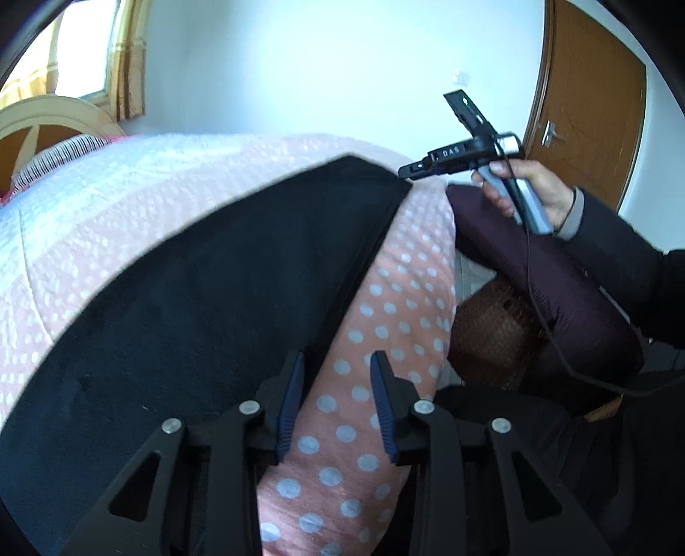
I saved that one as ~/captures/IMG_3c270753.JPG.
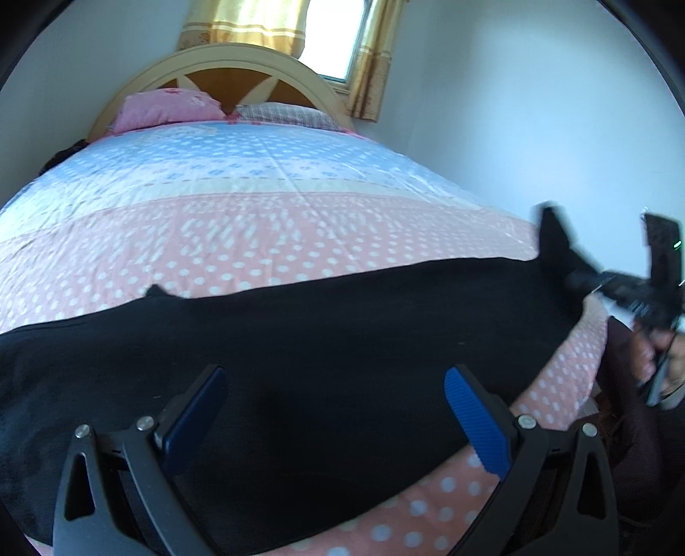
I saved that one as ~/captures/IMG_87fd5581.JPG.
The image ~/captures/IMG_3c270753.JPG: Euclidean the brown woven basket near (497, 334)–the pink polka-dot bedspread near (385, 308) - 38.2 centimeters.
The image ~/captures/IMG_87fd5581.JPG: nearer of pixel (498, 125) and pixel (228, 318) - Pixel (228, 318).
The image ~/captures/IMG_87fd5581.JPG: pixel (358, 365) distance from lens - 15.3 centimeters.
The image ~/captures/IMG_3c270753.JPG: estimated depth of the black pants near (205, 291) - 16.7 centimeters.
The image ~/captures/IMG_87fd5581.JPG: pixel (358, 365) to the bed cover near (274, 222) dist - 20.5 centimeters.
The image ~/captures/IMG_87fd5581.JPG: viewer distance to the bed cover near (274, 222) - 29.3 centimeters.
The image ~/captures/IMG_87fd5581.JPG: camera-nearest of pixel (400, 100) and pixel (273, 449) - Pixel (273, 449).
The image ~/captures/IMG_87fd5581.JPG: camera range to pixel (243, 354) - 13.8 centimeters.
